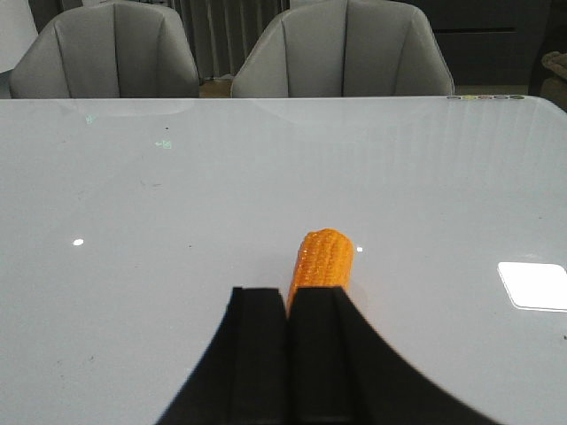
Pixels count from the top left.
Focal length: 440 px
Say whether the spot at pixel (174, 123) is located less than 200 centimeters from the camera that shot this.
Yes
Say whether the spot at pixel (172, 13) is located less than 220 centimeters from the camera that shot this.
Yes
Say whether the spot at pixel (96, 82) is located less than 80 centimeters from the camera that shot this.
No
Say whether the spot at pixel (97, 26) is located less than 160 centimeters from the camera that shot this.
Yes
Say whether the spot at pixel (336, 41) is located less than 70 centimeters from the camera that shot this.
No
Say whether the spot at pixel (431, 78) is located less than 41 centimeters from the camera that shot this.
No
